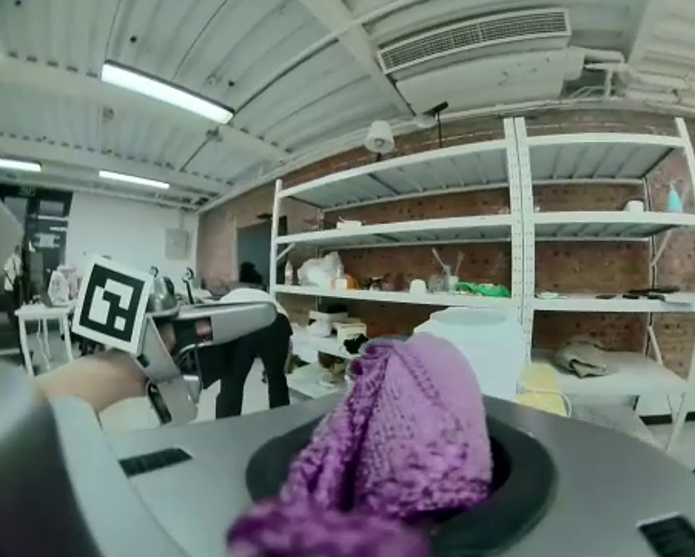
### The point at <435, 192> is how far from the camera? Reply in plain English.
1.76 metres, roughly.

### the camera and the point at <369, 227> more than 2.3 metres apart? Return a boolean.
false

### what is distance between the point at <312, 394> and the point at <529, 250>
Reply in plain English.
Estimated: 1.88 metres.

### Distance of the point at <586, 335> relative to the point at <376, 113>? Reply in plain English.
Approximately 2.87 metres.

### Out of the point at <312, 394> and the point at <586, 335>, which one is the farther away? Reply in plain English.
That's the point at <312, 394>.

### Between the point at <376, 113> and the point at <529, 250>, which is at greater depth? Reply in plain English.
I think the point at <376, 113>.

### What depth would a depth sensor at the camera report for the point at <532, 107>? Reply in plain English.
Close to 1.16 metres.

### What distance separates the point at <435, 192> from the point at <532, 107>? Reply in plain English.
It's about 1.07 metres.

